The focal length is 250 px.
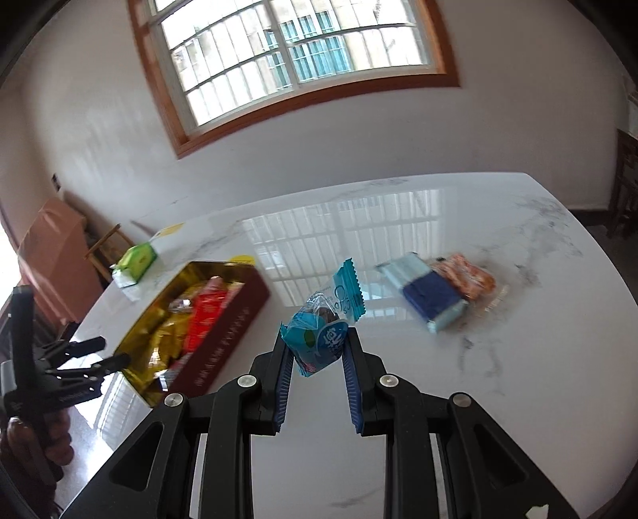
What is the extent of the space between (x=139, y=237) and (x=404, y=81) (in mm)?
2104

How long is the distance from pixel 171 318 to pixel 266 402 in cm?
34.7

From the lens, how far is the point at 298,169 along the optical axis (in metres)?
1.164

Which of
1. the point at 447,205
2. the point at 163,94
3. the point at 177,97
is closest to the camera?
the point at 447,205

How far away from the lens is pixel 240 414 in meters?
0.060

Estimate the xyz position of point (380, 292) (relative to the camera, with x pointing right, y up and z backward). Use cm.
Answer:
(7.9, -2.6, -30.2)

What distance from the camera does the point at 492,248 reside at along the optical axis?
0.296 m

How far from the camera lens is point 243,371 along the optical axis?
263 millimetres

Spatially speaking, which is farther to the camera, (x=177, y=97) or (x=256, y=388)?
(x=177, y=97)

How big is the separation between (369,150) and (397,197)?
707 mm

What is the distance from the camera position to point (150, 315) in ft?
1.106

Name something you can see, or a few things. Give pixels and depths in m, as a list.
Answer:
- blue-and-pale bar (429, 293): 0.255 m
- blue snack packet (325, 323): 0.105 m
- orange snack pack (466, 275): 0.249 m

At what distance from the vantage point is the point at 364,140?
40.11 inches

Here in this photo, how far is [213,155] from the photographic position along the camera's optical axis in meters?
1.155

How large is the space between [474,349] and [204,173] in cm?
145.9

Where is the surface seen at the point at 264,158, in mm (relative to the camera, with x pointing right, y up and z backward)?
(-273, 579, -1145)

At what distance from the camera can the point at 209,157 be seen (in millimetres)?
1168
